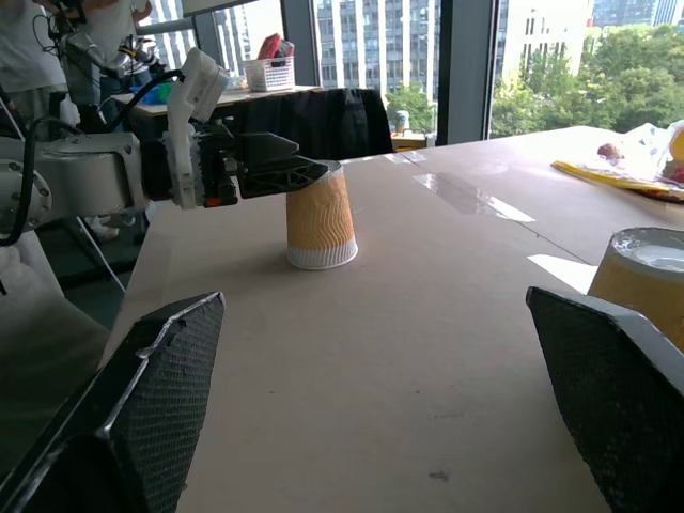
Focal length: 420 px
real distance the spot at pixel (602, 141) to the spot at pixel (475, 295)	543 mm
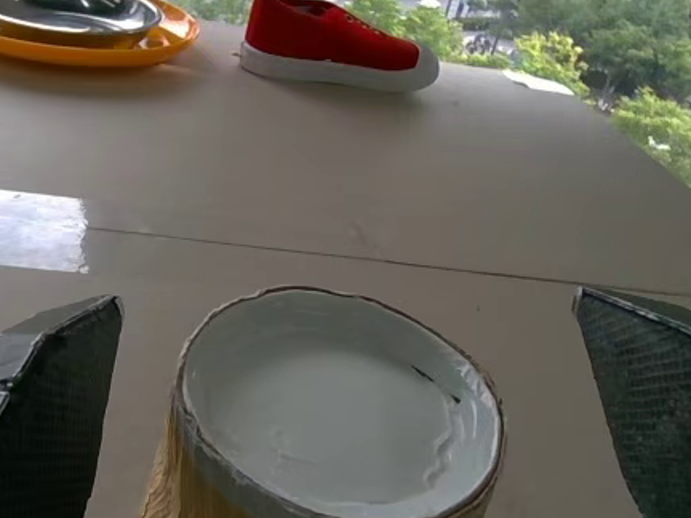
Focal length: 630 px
real distance the spot at pixel (219, 400) to the spot at pixel (354, 339)	26 mm
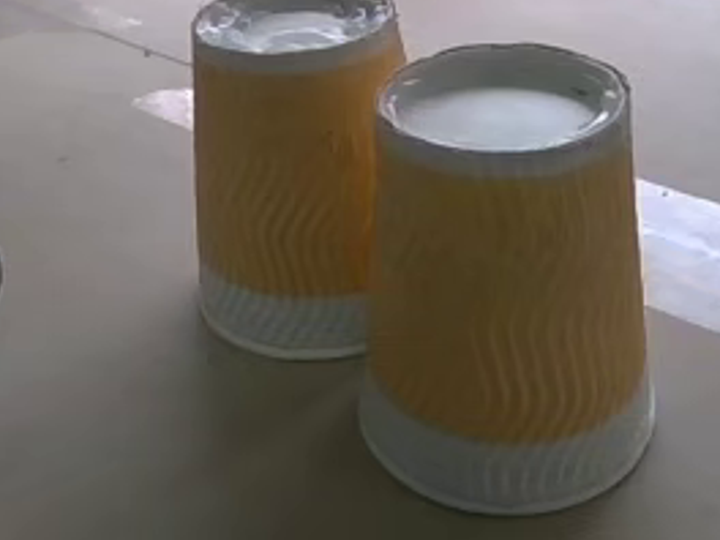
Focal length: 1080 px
real distance the spot at pixel (325, 325) to the spot at pixel (156, 47)	238 mm
